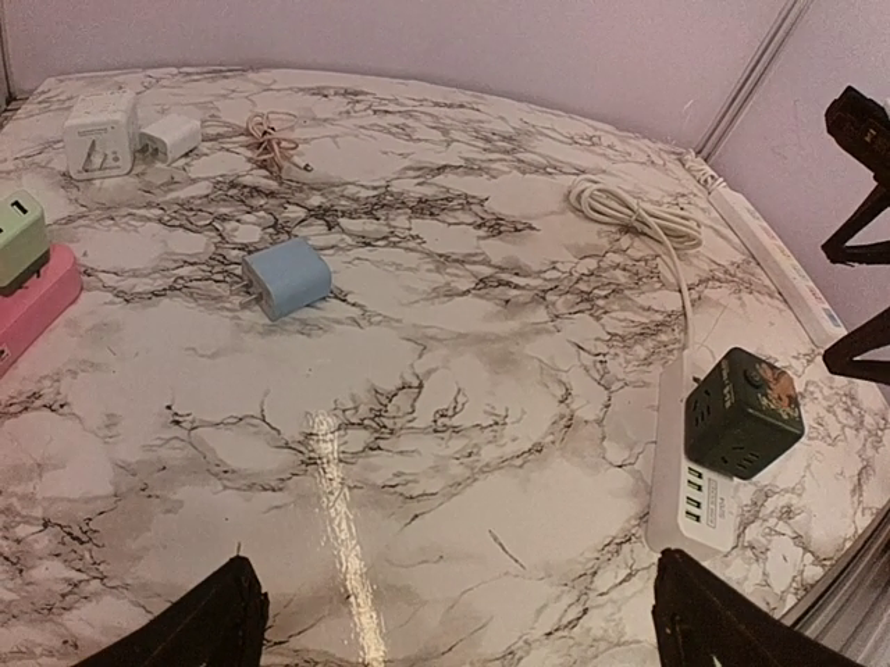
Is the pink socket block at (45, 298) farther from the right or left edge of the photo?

Right

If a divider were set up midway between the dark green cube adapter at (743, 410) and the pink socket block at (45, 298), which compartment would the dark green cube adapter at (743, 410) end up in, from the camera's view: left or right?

Right

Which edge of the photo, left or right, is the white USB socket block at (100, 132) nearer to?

Left

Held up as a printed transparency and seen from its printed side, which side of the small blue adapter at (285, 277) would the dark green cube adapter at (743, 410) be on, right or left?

Right

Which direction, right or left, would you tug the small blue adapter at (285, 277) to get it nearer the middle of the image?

Right

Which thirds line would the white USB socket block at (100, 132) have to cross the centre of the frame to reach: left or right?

Right

